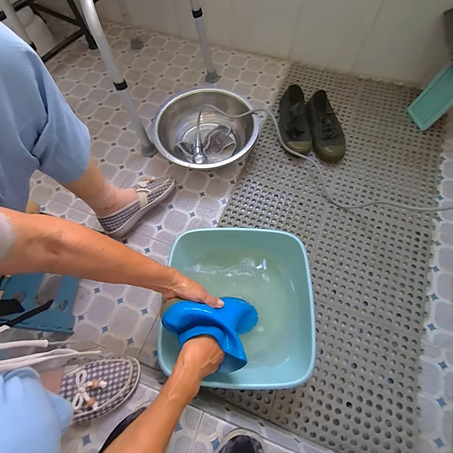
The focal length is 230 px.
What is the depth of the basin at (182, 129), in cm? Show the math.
Opposite edges: (151, 128), (260, 128)
Real size across the view ~ 35.6 cm
Apparent size = 260 - 151 = 109 px
Distance = focal length * real size / apparent size = 230 * 35.6 / 109 = 75.1 cm
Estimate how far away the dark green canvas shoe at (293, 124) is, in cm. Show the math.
Opposite edges: (291, 84), (303, 154)
Real size across the view ~ 23.5 cm
Apparent size = sqrt((303 - 291)**2 + (154 - 84)**2) = 71 px
Distance = focal length * real size / apparent size = 230 * 23.5 / 71 = 76.1 cm
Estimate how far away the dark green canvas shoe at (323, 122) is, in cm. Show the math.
Opposite edges: (319, 90), (332, 163)
Real size across the view ~ 24.5 cm
Apparent size = sqrt((332 - 319)**2 + (163 - 90)**2) = 74 px
Distance = focal length * real size / apparent size = 230 * 24.5 / 74 = 76.1 cm
